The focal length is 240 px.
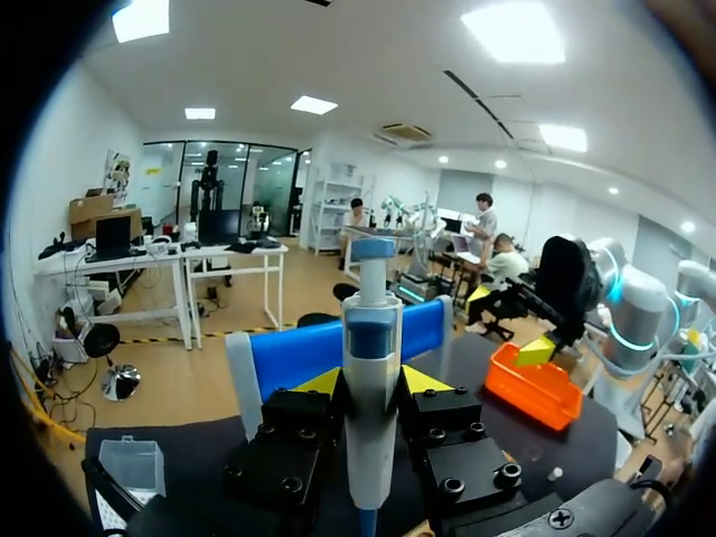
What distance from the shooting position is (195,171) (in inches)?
151.06

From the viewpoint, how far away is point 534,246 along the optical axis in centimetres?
424.1

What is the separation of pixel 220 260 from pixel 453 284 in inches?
113.60

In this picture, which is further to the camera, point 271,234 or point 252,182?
point 271,234

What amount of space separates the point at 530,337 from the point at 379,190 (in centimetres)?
428.7

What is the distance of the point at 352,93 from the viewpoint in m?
2.369

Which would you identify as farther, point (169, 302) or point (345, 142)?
point (345, 142)

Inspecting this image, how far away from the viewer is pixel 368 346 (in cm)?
9.1

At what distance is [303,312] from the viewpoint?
235.9 centimetres

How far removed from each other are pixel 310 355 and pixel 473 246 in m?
2.966

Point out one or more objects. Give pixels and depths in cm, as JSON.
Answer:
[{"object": "white-and-blue pipette", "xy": [371, 335], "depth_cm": 8.9}]

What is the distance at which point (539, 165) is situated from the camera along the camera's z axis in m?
2.981

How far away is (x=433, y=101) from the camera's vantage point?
2.252 m

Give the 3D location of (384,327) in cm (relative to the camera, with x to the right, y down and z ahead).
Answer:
(0.6, 1.8, 8.9)

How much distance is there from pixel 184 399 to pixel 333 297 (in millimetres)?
2065

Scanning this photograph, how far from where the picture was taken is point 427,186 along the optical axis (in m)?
5.999

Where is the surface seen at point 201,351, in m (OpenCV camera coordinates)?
(-1.265, 0.548, 1.414)
